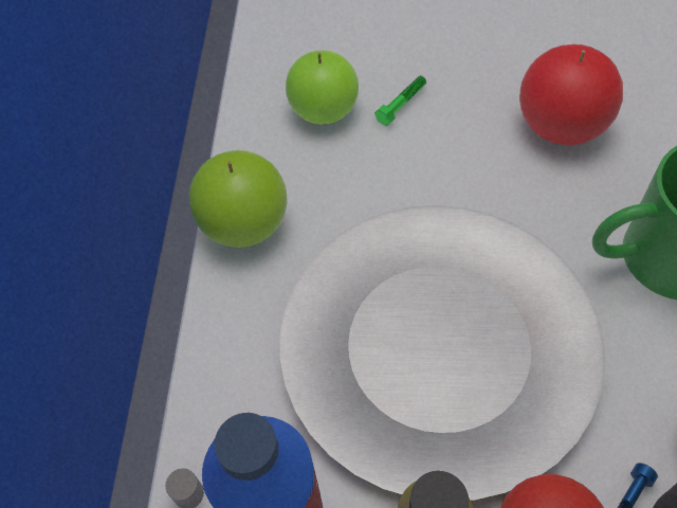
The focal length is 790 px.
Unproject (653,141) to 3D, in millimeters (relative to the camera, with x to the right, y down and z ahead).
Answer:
(260, -93, 652)

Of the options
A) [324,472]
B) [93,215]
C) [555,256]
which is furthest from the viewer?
[93,215]

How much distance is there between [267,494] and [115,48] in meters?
1.198

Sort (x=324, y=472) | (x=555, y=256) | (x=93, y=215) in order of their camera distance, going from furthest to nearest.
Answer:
(x=93, y=215), (x=555, y=256), (x=324, y=472)

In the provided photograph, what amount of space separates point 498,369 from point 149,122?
124.7 centimetres

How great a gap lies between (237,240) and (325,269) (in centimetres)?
6.8

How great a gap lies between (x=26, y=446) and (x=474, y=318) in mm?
797

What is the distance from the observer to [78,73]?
1.262 metres

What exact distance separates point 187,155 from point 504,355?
144.3cm

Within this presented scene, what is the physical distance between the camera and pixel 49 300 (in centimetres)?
117.4

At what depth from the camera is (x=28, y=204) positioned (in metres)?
1.098

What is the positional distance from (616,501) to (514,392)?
9.2cm

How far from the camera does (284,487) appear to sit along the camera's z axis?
40.0 centimetres

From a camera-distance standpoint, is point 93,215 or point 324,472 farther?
point 93,215

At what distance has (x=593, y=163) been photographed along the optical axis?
64.3 centimetres

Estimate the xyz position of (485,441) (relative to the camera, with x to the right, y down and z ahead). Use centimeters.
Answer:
(9.6, 12.3, 51.8)

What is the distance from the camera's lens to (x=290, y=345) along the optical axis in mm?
553

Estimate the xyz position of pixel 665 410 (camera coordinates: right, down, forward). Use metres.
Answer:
(0.221, 0.105, 0.532)

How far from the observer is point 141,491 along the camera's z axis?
1.467 metres

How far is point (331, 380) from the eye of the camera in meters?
0.543

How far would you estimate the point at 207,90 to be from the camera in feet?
6.519

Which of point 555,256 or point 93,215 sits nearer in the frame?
point 555,256
